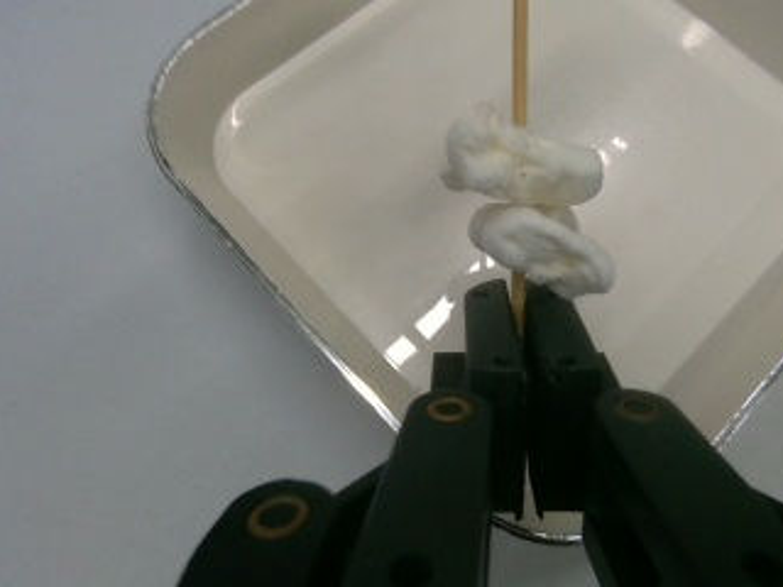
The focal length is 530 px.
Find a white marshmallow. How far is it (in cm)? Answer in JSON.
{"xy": [532, 238], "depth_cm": 9.1}
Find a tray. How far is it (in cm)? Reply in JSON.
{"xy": [754, 121], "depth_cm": 14.6}
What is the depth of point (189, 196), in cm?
11.4
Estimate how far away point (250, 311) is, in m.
0.13
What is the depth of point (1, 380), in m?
0.12
